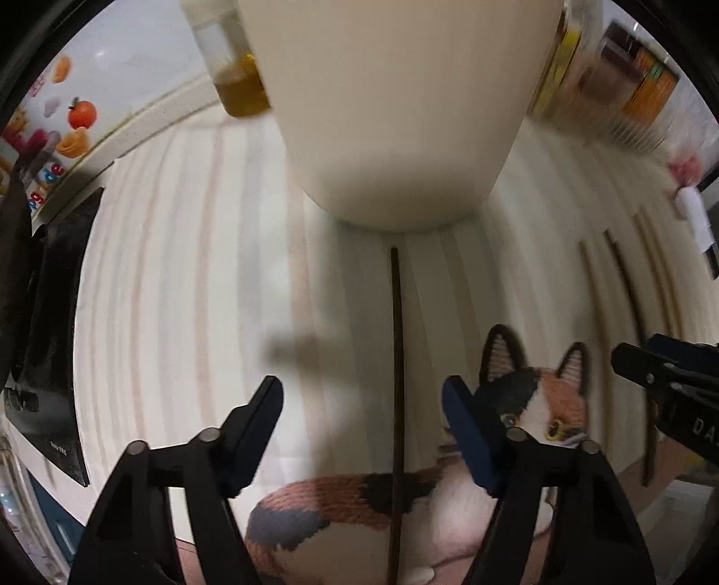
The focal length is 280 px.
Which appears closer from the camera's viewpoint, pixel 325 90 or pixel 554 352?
pixel 325 90

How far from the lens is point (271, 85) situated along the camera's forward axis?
86mm

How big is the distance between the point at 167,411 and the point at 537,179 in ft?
1.139

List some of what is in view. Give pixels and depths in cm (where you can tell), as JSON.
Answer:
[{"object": "black stove", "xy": [45, 315]}, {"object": "oil bottle", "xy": [234, 67]}, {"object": "striped mat", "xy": [179, 269], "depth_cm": 18.3}, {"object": "dark chopstick", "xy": [396, 341], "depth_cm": 16.0}, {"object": "cream utensil holder", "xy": [396, 112], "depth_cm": 8.3}]

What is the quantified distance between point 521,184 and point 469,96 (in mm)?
137

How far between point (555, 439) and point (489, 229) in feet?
0.498

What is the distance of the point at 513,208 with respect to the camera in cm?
17.4

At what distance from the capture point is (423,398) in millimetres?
151

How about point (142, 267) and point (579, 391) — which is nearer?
point (579, 391)

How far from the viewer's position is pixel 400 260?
170mm

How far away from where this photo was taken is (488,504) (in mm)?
129

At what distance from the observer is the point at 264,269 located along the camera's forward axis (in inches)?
6.93

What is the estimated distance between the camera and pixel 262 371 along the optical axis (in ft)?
0.528

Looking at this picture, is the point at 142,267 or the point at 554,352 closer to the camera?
the point at 554,352

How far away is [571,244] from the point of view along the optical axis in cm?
16.5

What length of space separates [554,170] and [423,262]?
16.3cm

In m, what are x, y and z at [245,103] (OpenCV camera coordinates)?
(-0.118, -0.204, 0.203)

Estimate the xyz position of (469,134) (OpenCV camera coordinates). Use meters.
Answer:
(0.046, -0.074, 0.095)
